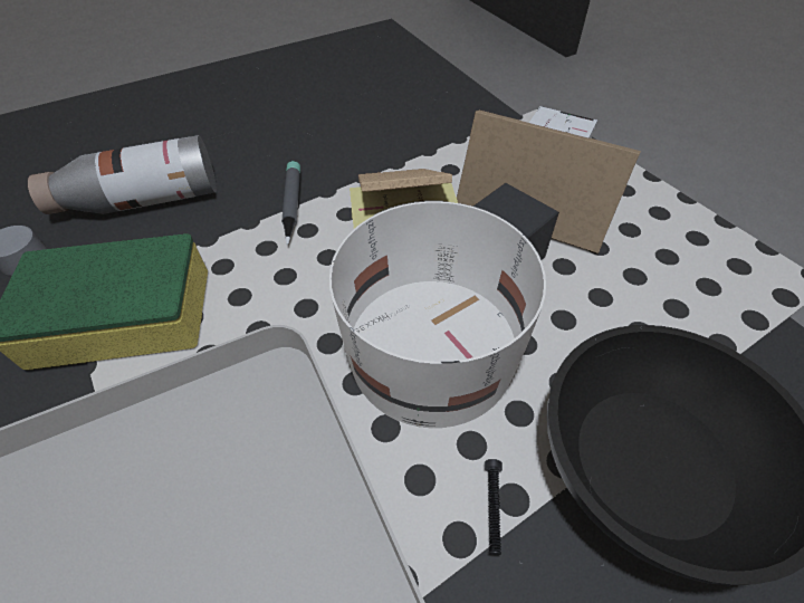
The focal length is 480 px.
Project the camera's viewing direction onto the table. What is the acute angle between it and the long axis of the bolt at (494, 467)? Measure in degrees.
7°
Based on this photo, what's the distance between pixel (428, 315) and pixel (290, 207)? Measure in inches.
5.7 inches
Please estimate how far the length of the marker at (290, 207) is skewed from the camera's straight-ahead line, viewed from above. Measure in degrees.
4°
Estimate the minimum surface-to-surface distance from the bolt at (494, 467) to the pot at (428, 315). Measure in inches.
0.9 inches
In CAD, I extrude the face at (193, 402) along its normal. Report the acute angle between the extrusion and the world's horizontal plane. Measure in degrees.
90°
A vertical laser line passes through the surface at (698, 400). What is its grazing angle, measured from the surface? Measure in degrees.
42°
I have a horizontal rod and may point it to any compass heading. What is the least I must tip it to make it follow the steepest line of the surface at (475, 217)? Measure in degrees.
89°
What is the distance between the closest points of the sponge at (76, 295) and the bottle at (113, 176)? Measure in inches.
2.5 inches
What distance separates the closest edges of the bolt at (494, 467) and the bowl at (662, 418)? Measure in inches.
1.1 inches
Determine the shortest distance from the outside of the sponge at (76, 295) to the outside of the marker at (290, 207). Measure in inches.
2.3 inches
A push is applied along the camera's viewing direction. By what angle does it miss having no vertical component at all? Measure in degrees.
51°
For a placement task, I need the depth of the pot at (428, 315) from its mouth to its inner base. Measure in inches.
2.5 inches
